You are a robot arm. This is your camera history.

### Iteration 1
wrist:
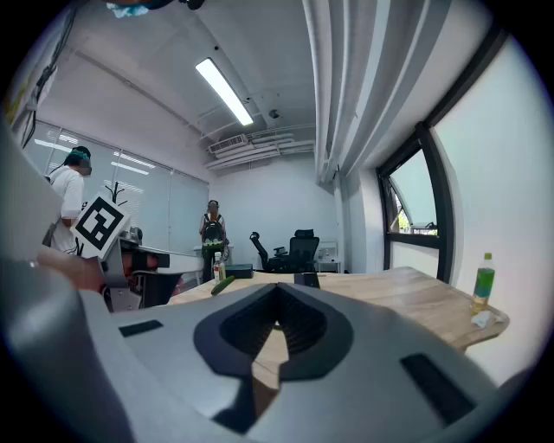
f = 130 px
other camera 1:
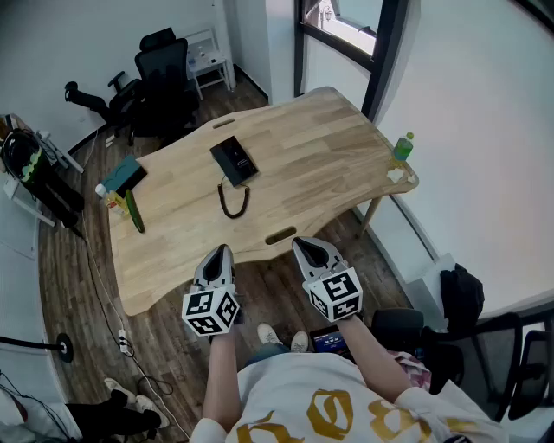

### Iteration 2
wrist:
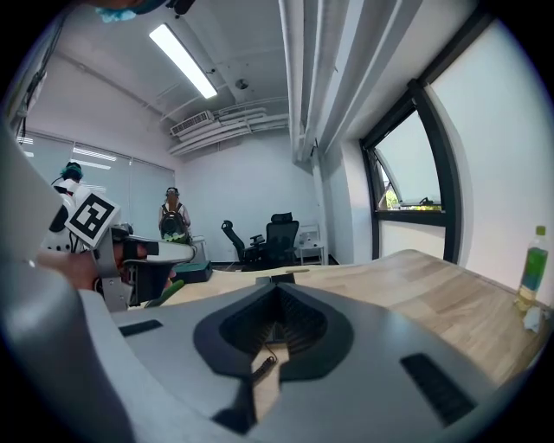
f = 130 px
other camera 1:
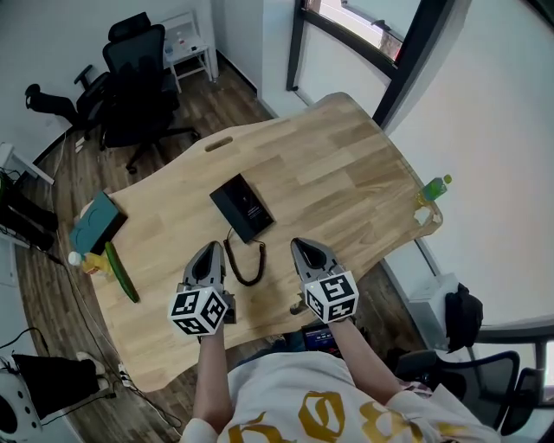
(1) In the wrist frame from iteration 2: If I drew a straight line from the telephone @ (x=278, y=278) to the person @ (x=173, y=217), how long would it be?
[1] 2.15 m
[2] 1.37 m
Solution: [2] 1.37 m
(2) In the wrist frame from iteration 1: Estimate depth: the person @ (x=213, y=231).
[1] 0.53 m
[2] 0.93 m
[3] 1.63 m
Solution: [3] 1.63 m
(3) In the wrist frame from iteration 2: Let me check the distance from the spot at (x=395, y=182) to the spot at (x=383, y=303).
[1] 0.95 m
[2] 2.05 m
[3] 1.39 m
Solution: [3] 1.39 m
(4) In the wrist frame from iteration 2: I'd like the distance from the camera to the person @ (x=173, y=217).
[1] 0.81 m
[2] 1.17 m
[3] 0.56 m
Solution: [2] 1.17 m
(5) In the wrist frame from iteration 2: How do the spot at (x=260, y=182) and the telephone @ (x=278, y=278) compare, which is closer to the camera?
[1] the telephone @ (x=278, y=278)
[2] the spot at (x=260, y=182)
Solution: [1] the telephone @ (x=278, y=278)
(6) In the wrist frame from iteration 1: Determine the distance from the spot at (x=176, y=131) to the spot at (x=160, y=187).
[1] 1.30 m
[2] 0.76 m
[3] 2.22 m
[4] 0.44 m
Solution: [1] 1.30 m
